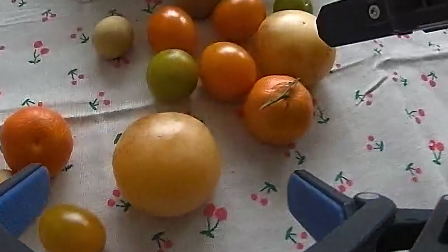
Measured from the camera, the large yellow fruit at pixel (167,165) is 171 millimeters away.
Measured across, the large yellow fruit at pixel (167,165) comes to 50 millimeters.
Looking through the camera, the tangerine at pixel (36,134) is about 183 millimeters away.
